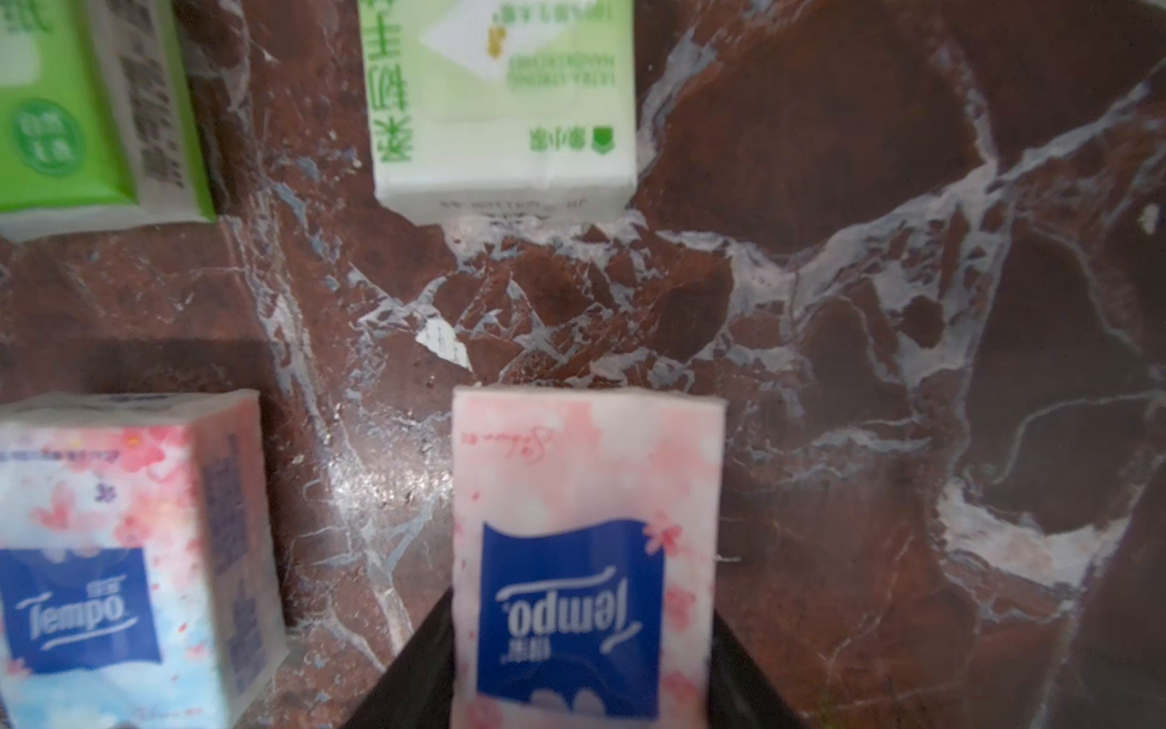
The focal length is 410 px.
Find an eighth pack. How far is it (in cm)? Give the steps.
Position in the image: (587, 466)
Opposite edges: (453, 558), (715, 558)
Size in the image = 715 - 453 = 262 px
Physical size ~ 4.3 cm
Depth = focal length * physical size / size in the image = 410 * 4.3 / 262 = 6.7 cm
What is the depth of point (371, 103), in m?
0.077
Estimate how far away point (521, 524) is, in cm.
6.7
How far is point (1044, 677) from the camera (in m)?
0.139
